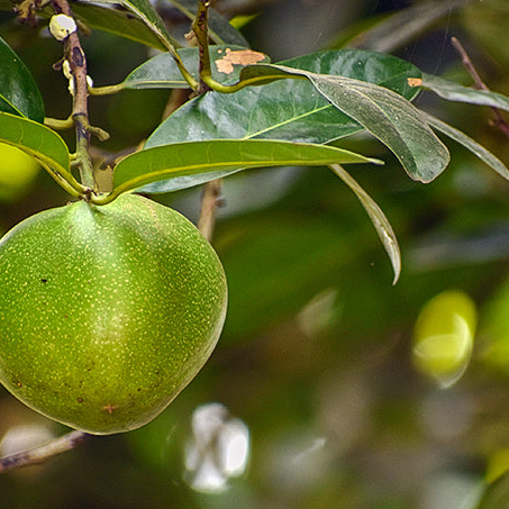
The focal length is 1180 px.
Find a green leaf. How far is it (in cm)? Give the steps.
Position in the image: (287, 105)
Edges: (147, 141), (419, 71)
Size in pixels = √((419 - 147)² + (141 - 71)²) = 281 px
Real size ≈ 8.7 cm
Depth = focal length · real size / size in pixels = 1180 · 8.7 / 281 = 36.5 cm
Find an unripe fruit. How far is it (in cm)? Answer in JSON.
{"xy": [99, 311], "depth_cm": 31.2}
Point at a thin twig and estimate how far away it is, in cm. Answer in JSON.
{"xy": [79, 93], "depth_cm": 34.8}
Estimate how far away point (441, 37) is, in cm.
50.3
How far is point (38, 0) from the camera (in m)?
0.416
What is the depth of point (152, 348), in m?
0.319
